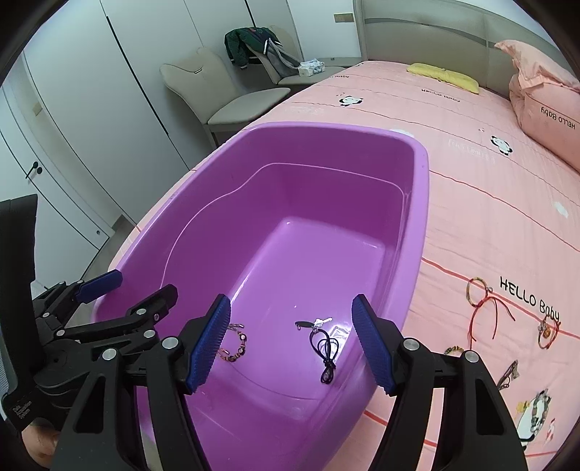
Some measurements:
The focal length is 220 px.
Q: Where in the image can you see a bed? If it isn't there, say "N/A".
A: <471, 203>
